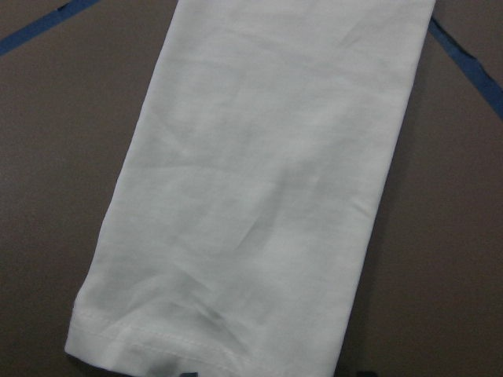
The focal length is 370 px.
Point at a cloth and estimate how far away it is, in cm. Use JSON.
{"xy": [224, 272], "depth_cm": 15.9}
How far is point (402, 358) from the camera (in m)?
0.151
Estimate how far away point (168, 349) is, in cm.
15.6
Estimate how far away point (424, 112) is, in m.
0.173
